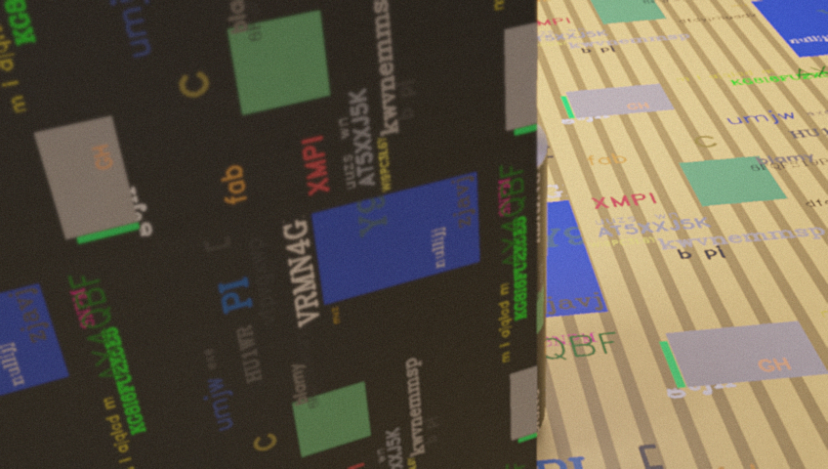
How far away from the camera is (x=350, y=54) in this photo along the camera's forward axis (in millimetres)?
213

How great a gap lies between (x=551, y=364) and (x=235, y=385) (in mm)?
207

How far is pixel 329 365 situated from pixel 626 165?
33.1 centimetres

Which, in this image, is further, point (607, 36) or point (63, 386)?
point (607, 36)

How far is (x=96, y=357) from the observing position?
228 millimetres

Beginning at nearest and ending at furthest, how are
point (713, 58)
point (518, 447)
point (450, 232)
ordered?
point (450, 232) < point (518, 447) < point (713, 58)

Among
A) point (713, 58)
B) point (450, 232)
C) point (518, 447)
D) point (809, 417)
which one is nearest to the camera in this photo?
point (450, 232)

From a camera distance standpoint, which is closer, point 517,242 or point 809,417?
point 517,242

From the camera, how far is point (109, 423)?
0.239m

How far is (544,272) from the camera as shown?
1.174 ft

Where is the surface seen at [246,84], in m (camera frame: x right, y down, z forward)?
(-0.033, -0.029, 0.208)

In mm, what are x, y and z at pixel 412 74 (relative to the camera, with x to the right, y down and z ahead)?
(0, -33, 221)

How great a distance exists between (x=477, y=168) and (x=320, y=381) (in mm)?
64

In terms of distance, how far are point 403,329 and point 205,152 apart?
0.070 meters

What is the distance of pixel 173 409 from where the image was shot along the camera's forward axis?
9.57 inches

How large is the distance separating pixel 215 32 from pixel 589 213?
340mm

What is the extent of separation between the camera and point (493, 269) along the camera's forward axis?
0.256m

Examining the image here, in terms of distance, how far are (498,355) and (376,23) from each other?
0.098 meters

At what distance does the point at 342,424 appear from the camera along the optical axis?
264 millimetres

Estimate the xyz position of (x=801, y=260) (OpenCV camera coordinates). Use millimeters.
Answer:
(172, 12, 475)

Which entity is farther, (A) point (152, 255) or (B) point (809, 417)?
(B) point (809, 417)

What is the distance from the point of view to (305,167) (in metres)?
0.223

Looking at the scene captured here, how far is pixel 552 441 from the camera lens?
1.293 feet
